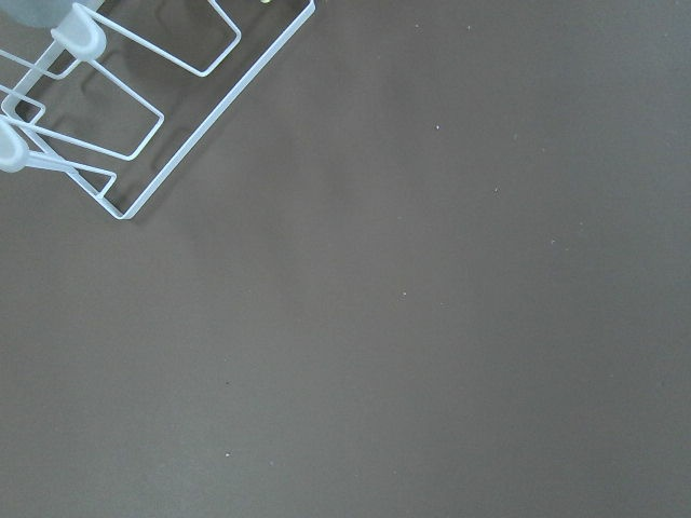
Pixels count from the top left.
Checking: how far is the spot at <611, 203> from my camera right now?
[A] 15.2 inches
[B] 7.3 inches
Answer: [A] 15.2 inches
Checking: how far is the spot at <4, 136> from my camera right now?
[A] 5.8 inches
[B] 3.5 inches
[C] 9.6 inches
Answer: [C] 9.6 inches
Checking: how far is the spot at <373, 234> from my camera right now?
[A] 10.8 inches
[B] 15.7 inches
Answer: [B] 15.7 inches
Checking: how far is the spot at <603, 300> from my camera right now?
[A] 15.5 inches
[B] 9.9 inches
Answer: [A] 15.5 inches
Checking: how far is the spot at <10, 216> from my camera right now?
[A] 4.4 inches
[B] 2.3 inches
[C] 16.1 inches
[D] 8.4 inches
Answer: [C] 16.1 inches
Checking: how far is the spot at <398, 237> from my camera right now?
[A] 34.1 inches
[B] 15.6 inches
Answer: [B] 15.6 inches
